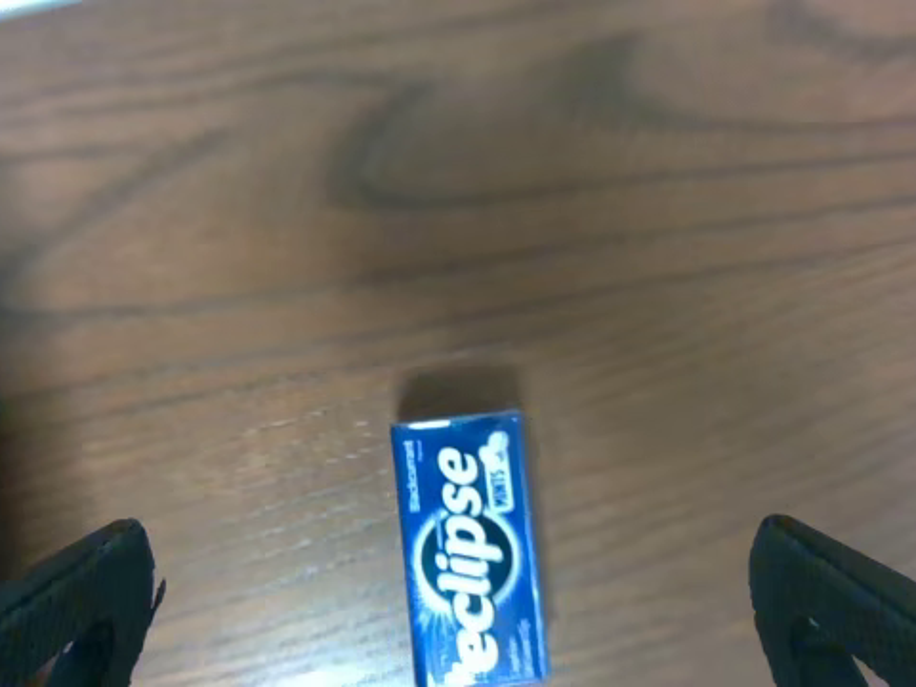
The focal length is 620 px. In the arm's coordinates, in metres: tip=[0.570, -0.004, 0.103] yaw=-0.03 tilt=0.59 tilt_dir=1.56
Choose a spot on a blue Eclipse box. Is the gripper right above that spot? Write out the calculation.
Blue Eclipse box: at (458, 455)
Where the gripper would land: (447, 510)
Error right in the image ≈ 0.004 m
Error up in the image ≈ 0.016 m
Image right, in the arm's axes = (cos(yaw), sin(yaw)) = (cos(-0.03), sin(-0.03)) = (1.000, -0.030)
Image up, in the arm's axes = (-sin(yaw), cos(yaw)) = (0.030, 1.000)
Move = error right × image right + error up × image up = 0.004 × (1.000, -0.030) + 0.016 × (0.030, 1.000) = (0.004, 0.016) m
Target = tip + move = (0.570, -0.004) + (0.004, 0.016) = (0.574, 0.012) m
Distance to move = √(0.004² + 0.016²) = 0.016 m
Lined up (within 0.02 m)? 0.016 < 0.02, so yes
